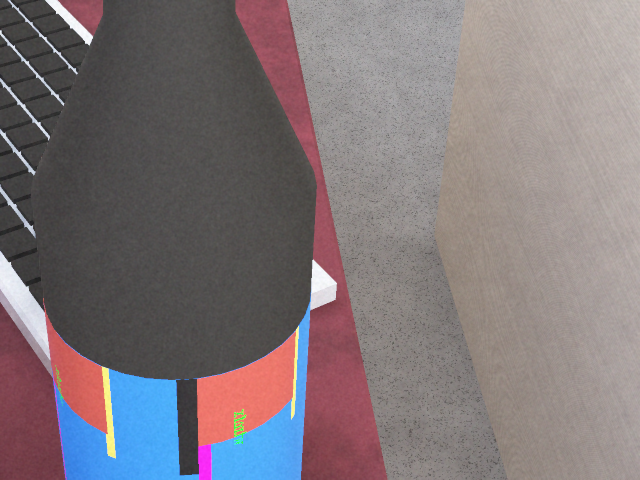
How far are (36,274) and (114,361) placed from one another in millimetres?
241

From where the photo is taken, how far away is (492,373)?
149.5cm

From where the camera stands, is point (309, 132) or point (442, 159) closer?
point (309, 132)

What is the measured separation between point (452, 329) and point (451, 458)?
0.708 feet

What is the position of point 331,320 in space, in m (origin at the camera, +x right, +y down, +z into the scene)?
(0.005, 0.036, 0.576)

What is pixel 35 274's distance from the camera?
1.853 ft

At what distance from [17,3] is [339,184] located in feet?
3.72

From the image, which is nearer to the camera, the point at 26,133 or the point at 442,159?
the point at 26,133

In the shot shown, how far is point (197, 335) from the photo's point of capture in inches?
12.89

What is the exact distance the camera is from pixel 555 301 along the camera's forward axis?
1.24m

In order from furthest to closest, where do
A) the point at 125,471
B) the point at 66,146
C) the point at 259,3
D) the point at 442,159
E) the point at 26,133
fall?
the point at 442,159, the point at 259,3, the point at 26,133, the point at 125,471, the point at 66,146

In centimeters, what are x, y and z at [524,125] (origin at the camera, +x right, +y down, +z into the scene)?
(21.1, -11.8, 132.2)

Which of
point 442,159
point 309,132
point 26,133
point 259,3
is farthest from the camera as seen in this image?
point 442,159

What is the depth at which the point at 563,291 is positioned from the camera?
121.8 cm

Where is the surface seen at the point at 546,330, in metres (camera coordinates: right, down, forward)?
(0.226, 0.090, 1.277)

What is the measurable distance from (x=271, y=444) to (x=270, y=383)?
26mm

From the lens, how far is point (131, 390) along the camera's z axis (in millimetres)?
341

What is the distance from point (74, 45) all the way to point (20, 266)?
0.19 meters

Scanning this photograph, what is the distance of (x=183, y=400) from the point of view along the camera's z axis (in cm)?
34.2

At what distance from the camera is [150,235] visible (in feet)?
1.02

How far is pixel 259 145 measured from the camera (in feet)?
1.04

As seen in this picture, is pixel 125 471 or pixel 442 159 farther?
pixel 442 159

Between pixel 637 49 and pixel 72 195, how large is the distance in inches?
30.27
